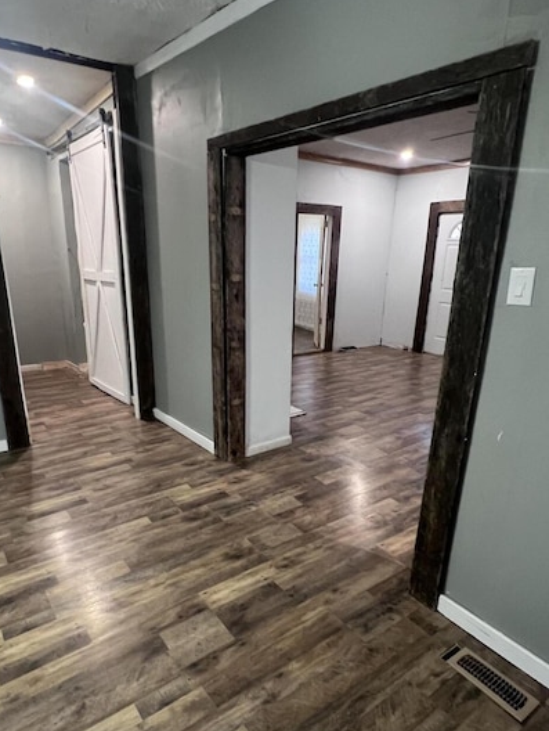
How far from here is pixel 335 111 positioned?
205 centimetres

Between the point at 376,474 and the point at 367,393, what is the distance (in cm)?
194

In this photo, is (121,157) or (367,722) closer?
(367,722)

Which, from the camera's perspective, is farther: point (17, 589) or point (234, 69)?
point (234, 69)

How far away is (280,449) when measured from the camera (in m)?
3.43

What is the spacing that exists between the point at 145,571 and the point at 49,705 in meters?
0.68

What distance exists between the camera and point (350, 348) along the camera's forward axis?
7313 millimetres

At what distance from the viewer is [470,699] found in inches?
58.6

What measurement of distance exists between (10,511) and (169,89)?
2.84 meters

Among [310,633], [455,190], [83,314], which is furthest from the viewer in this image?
[455,190]

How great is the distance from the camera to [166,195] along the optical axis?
10.9ft

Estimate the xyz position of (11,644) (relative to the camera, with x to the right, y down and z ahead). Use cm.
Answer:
(-102, 108, 160)

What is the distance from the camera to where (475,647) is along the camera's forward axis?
1703 millimetres

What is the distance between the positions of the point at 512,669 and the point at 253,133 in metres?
2.68

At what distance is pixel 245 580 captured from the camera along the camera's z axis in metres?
1.99

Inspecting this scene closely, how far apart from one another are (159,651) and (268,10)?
9.55 feet

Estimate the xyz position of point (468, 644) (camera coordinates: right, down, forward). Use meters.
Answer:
(0.75, 1.09, 1.71)

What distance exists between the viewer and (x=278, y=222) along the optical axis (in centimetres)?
308

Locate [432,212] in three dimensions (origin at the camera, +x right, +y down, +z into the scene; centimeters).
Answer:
(223, -214, 691)

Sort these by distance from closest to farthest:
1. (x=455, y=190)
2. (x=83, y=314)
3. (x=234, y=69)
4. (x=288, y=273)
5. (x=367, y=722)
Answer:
(x=367, y=722) → (x=234, y=69) → (x=288, y=273) → (x=83, y=314) → (x=455, y=190)

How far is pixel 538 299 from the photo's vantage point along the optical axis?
1.51m

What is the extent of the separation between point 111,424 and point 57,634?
2.33 metres

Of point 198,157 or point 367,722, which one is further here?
point 198,157
